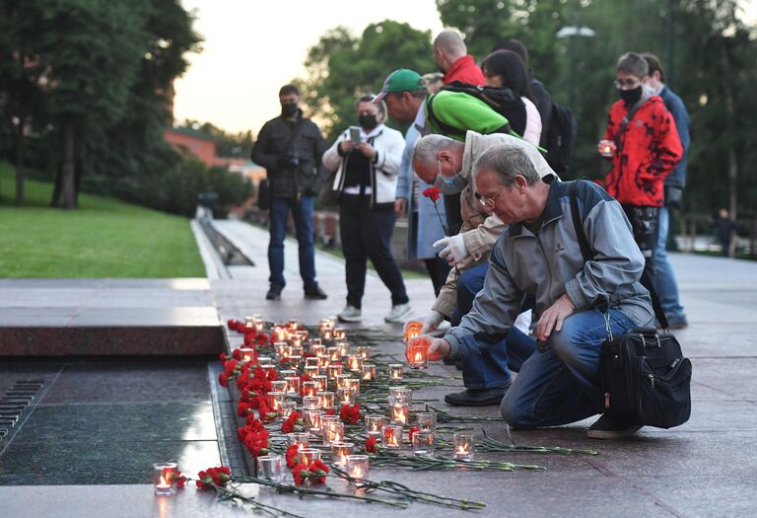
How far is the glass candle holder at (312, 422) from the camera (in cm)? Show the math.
Endpoints: (312, 409), (312, 433)
Actual size ~ 9.5 cm
Apparent size = 433 - 409 = 24 px
Focal length ~ 1160 px
Depth = focal length * actual size / apparent size = 1160 * 9.5 / 24 = 459.2 cm
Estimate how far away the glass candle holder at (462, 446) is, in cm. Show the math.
Endpoints: (463, 431), (463, 460)
Actual size ~ 10.3 cm
Apparent size = 460 - 431 = 29 px
Depth = focal length * actual size / apparent size = 1160 * 10.3 / 29 = 412.0 cm
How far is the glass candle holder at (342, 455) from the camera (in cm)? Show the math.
Endpoints: (341, 441), (341, 468)
Actual size ~ 9.2 cm
Apparent size = 468 - 441 = 27 px
Depth = focal length * actual size / apparent size = 1160 * 9.2 / 27 = 395.3 cm
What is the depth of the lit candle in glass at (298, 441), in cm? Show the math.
Endpoints: (287, 440), (309, 440)
Actual size ~ 8.3 cm
Apparent size = 309 - 287 = 22 px
Depth = focal length * actual size / apparent size = 1160 * 8.3 / 22 = 437.6 cm
